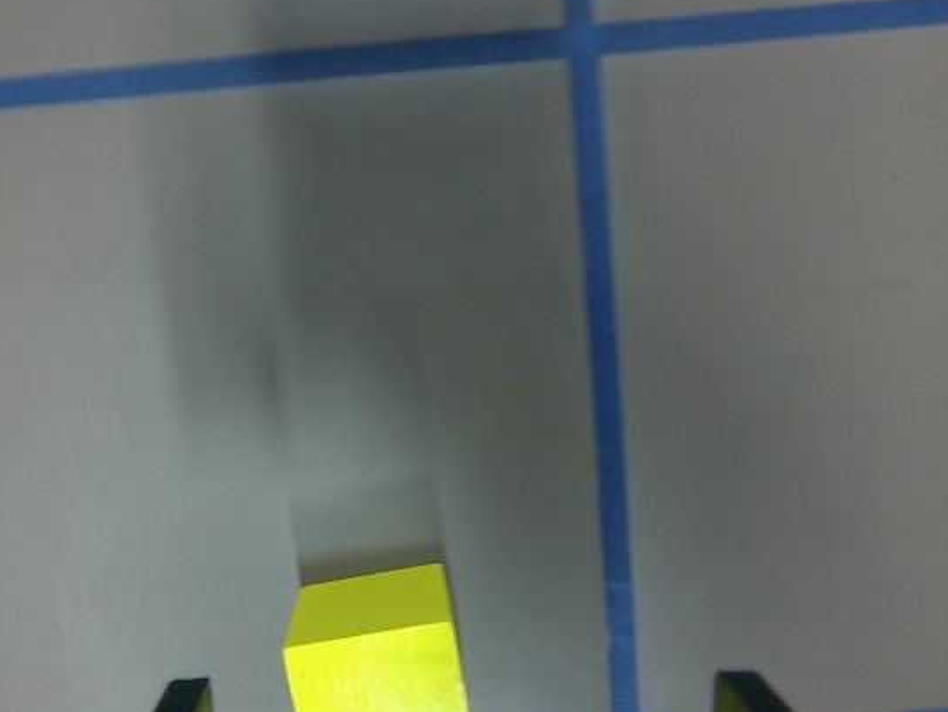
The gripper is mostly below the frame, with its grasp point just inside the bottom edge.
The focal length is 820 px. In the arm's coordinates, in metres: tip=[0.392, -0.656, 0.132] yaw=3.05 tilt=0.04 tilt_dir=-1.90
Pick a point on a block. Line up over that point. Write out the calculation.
Block: at (372, 652)
Going straight down, the gripper lands at: (430, 541)
Error right in the picture ≈ -0.019 m
Error up in the picture ≈ -0.021 m
Picture right, in the arm's axes = (cos(yaw), sin(yaw)) = (cos(3.05), sin(3.05)) = (-0.996, 0.091)
Picture up, in the arm's axes = (-sin(yaw), cos(yaw)) = (-0.091, -0.996)
Move = error right * picture right + error up * picture up = -0.019 * (-0.996, 0.091) + (-0.021) * (-0.091, -0.996) = (0.021, 0.019) m
Target = tip + move = (0.392, -0.656) + (0.021, 0.019) = (0.413, -0.637) m
Length of the move = sqrt(0.021^2 + 0.019^2) = 0.028 m
Already lined up (within 0.02 m)? 0.028 >= 0.02, so no
